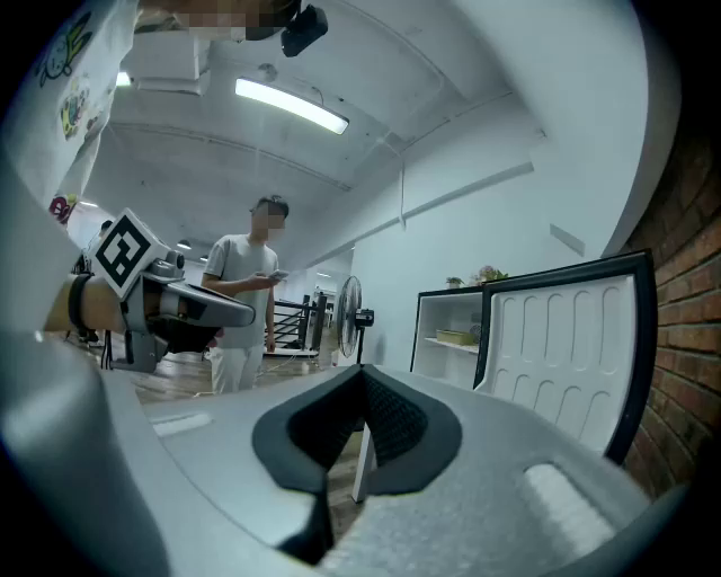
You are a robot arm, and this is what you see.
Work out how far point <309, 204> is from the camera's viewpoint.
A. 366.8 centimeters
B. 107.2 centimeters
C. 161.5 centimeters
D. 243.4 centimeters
A

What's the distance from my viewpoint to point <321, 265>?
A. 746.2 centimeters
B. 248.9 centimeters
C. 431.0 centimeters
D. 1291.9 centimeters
C

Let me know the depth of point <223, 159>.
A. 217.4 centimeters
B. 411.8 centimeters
A

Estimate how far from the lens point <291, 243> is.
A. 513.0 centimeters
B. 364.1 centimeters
A

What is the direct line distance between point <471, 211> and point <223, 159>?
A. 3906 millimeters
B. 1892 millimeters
A

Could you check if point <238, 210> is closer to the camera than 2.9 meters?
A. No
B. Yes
A

